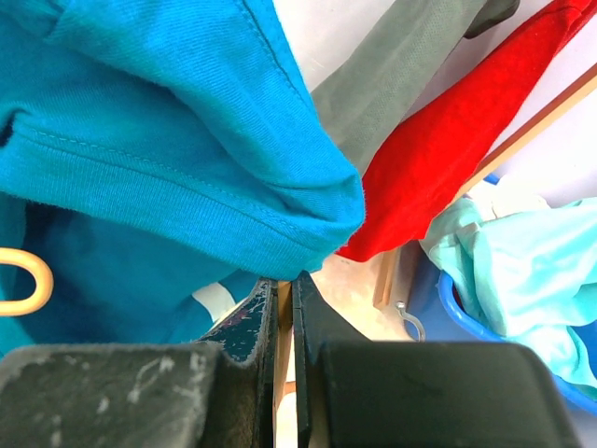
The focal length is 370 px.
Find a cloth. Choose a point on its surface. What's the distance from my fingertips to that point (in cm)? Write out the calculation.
Where the fingertips would meet: at (289, 276), depth ~ 14.9 cm
Cloth: at (415, 175), depth ~ 28.3 cm
Forward = object depth - fingertip depth = 28.3 - 14.9 = 13.4 cm
Right of the fingertips ~ 9.5 cm
Down from the fingertips ~ -6.1 cm
Distance = sqrt(forward**2 + right**2 + down**2) = sqrt(13.4**2 + 9.5**2 + (-6.1)**2) = 17.5 cm
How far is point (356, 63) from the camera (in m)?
0.262
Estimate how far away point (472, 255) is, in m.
0.481
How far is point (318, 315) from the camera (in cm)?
9.7
